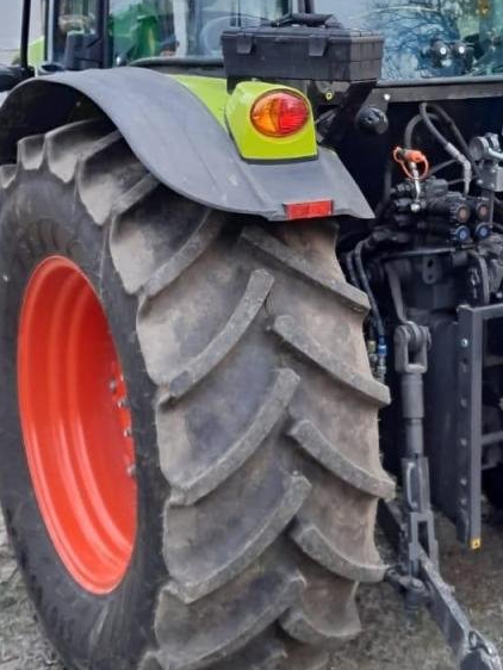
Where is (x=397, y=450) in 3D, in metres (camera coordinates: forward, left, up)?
(2.93, -0.38, -0.29)

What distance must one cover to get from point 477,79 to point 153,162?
1.13 meters

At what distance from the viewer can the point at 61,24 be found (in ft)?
11.6

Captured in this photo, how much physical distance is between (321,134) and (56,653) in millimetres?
1461

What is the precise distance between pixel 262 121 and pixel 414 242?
0.73m

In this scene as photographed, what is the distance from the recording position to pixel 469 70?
3.00 metres

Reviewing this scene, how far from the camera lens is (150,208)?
96.0 inches

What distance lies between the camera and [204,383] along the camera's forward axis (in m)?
2.27

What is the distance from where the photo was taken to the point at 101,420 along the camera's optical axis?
10.5 feet

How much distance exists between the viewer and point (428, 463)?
281 cm

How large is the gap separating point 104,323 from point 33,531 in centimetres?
58

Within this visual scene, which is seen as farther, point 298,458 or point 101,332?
point 101,332

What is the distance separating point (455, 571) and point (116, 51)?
1.79m

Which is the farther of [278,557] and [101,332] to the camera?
[101,332]

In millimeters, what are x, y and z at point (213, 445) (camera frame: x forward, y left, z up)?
(2268, 71, -213)

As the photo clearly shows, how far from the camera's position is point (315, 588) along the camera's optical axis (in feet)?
7.84

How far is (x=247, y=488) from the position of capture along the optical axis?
230cm

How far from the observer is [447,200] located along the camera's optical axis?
278cm

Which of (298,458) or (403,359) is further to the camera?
(403,359)

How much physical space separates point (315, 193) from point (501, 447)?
3.46 ft

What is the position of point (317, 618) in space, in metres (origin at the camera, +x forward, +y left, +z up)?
(2.42, -0.14, -0.58)
